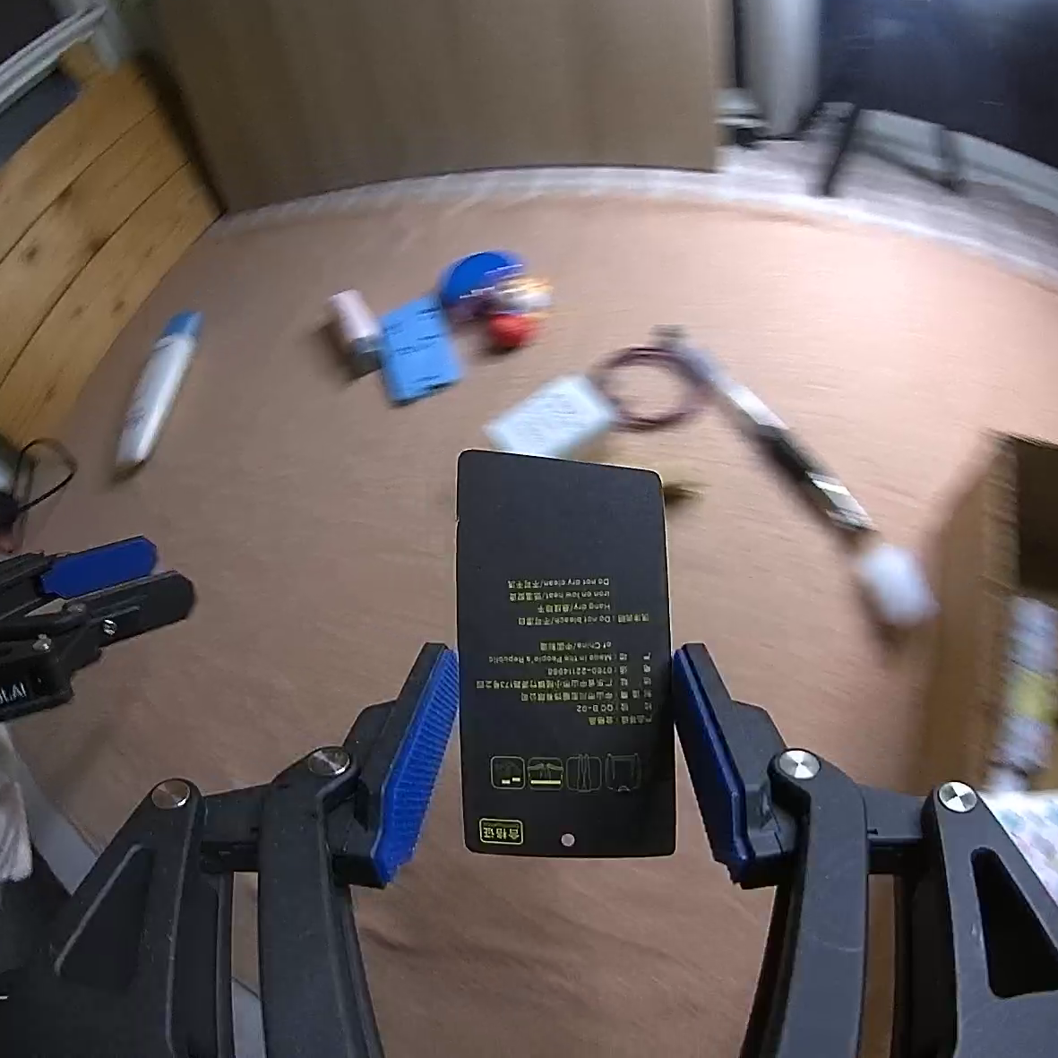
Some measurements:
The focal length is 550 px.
Q: Could you tell me whether the black card at (563, 656) would fit into a gap 7.4 centimeters wide?
A: Yes
